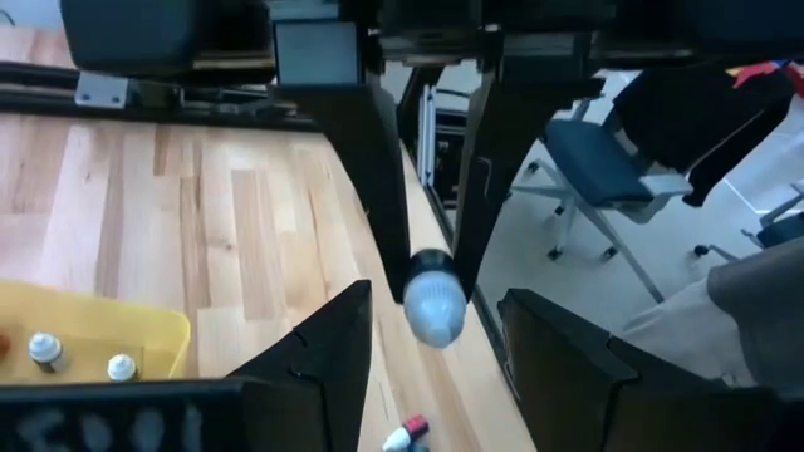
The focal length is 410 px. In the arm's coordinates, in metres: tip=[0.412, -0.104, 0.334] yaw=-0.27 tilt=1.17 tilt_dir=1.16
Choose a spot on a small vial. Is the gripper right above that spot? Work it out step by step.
Small vial: pixel (45, 350)
Going straight down, the gripper lands at: (443, 300)
Error right in the image ~ -0.213 m
Error up in the image ~ 0.091 m (as if seen from straight overhead; perspective puts the point's pixel below the landing spot)
Image right, in the arm's axes = (cos(yaw), sin(yaw)) = (cos(-0.27), sin(-0.27)) = (0.964, -0.267)
Image up, in the arm's axes = (-sin(yaw), cos(yaw)) = (0.267, 0.964)
Move = error right * image right + error up * image up = -0.213 * (0.964, -0.267) + 0.091 * (0.267, 0.964) = (-0.181, 0.145) m
New position = tip + move = (0.412, -0.104) + (-0.181, 0.145) = (0.231, 0.041) m
Length of the move = sqrt((-0.181)**2 + 0.145**2) = 0.232 m
Lined up (within 0.02 m)? 0.232 >= 0.02, so no
